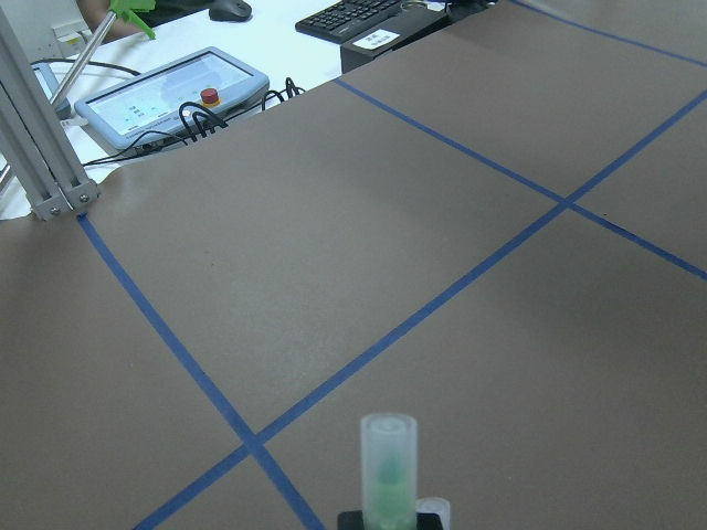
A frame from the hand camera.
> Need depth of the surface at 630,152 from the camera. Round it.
I'd estimate 24 in.
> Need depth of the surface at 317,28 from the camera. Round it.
I'd estimate 44 in.
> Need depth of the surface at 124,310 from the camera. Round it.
I'd estimate 19 in.
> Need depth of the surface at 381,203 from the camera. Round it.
I'd estimate 22 in.
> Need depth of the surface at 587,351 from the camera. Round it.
I'd estimate 17 in.
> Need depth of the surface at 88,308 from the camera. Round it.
I'd estimate 19 in.
